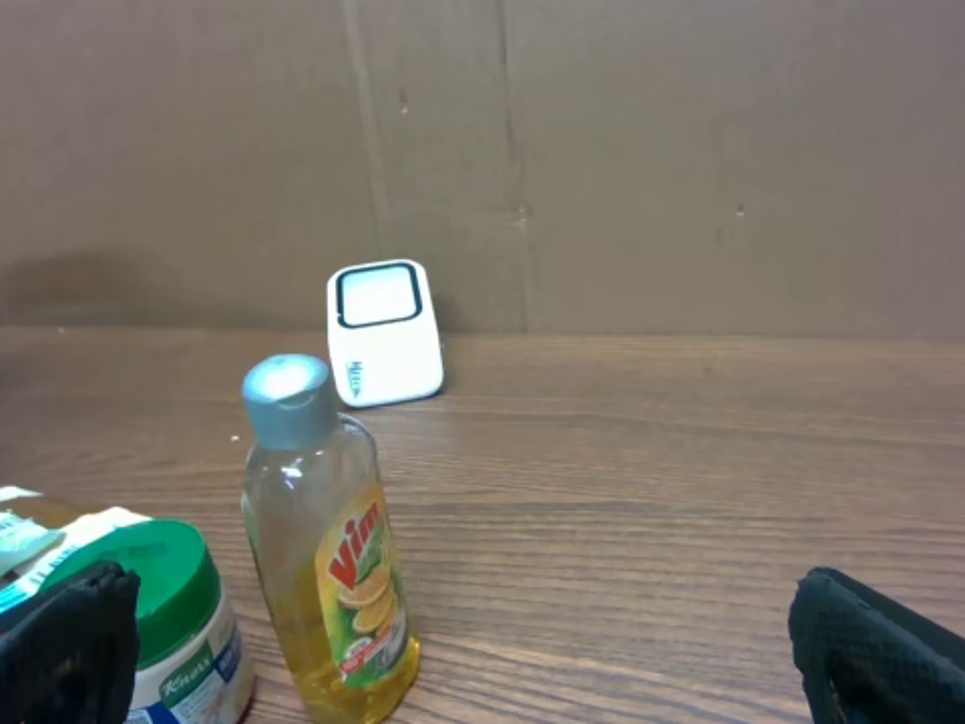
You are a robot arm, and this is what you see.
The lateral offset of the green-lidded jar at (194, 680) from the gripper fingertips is 4.6 inches left.
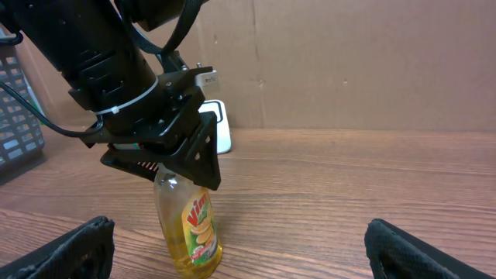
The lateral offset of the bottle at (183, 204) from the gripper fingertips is 2.4 inches left.
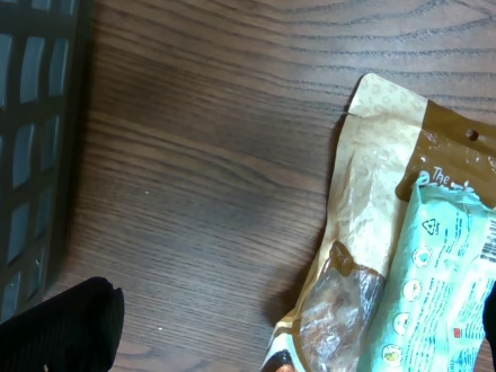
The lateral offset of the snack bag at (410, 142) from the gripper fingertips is 2.8 inches right.
